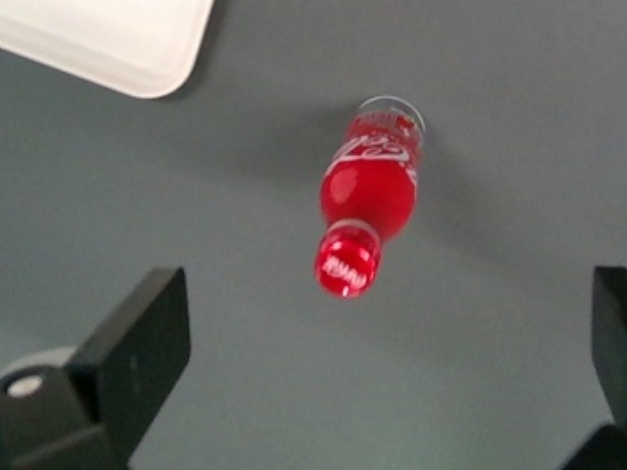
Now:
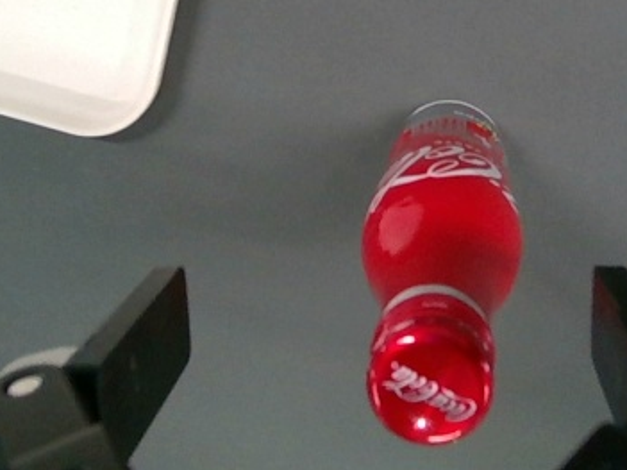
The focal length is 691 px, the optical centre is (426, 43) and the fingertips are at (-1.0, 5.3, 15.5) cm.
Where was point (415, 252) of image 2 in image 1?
[349, 203]
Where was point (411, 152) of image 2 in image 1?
[356, 138]
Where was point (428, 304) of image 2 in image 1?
[350, 230]
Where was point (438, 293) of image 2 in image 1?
[357, 226]
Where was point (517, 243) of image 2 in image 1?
[410, 203]
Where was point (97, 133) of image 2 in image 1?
[147, 95]
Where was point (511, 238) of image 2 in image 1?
[406, 200]
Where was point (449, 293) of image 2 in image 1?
[362, 227]
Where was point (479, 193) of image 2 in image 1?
[391, 171]
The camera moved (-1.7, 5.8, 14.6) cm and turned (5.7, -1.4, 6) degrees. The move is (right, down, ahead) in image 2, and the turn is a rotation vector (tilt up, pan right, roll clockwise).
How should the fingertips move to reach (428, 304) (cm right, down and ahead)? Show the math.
Same point in image 1: (350, 230)
Lens distortion: small
Corrected for the turn = (350, 230) rotated by (-5.7, 1.4, -6) degrees = (389, 312)
Parallax in x = 389 - 428 = -39 px
Pixels from centre = 389 - 426 = -37 px
Depth = (focal length * move right - pixels from centre * move ahead) / parallax = (691 * (-1.7) - (-37) * 14.6) / (-39) = (-1174.7 - (-540.2)) / (-39) = -634.5 / (-39) = 16.3 cm
Right of the camera = (x - centre x) * depth / focal length = (428 - 426) * 16.3 / 691 = 0.0 cm
Down from the camera = (y - centre y) * depth / focal length = (304 - 43) * 16.3 / 691 = 6.2 cm
Offset = (right, down, depth) - fingertips = (0.0, 6.2, 16.3) - (-1.0, 5.3, 15.5) = (1.0, 0.9, 0.8) cm
If I closed now, would that point be between the fingertips? maybe
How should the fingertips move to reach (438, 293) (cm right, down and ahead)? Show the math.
Same point in image 1: (357, 226)
Lens distortion: small
Corrected for the turn = (357, 226) rotated by (-5.7, 1.4, -6) degrees = (396, 307)
Parallax in x = 396 - 438 = -42 px
Pixels from centre = 396 - 426 = -30 px
Depth = (focal length * move right - pixels from centre * move ahead) / parallax = (691 * (-1.7) - (-30) * 14.6) / (-42) = (-1174.7 - (-438)) / (-42) = -736.7 / (-42) = 17.5 cm
Right of the camera = (x - centre x) * depth / focal length = (438 - 426) * 17.5 / 691 = 0.3 cm
Down from the camera = (y - centre y) * depth / focal length = (293 - 43) * 17.5 / 691 = 6.3 cm
Offset = (right, down, depth) - fingertips = (0.3, 6.3, 17.5) - (-1.0, 5.3, 15.5) = (1.3, 1.0, 2.0) cm
If I closed now, would that point be between the fingertips? no
